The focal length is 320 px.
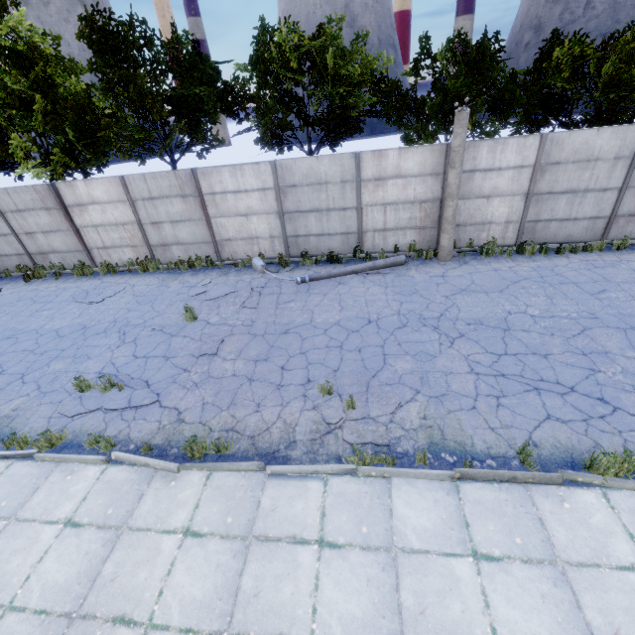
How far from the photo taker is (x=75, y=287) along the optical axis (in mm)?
13039

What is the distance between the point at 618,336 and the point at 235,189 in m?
12.3

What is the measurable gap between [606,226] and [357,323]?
1017cm

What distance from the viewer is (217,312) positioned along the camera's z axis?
10.1 meters

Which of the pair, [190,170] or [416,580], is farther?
[190,170]

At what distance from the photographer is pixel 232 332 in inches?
355

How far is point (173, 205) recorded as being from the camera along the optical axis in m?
12.7

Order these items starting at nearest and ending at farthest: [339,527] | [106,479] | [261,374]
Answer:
1. [339,527]
2. [106,479]
3. [261,374]

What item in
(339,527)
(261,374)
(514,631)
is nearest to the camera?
(514,631)

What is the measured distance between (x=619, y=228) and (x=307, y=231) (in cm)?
1132

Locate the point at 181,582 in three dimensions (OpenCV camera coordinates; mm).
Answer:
(-1786, 3474, 4156)

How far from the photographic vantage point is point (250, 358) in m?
7.96

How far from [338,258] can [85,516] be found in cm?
1007

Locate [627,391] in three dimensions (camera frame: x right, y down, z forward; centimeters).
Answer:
(585, 139, 599)

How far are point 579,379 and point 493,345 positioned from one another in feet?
5.48

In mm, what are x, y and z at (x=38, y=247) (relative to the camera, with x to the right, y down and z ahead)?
(-12652, -3169, 14383)

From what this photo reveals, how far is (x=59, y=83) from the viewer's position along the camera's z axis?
1356 centimetres

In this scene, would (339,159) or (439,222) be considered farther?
(439,222)

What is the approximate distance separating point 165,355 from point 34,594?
4.99m

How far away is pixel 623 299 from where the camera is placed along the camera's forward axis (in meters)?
8.50

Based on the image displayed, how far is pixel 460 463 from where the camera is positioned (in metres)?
5.13

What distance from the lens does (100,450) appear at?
19.9ft

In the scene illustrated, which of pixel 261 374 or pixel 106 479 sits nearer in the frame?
pixel 106 479
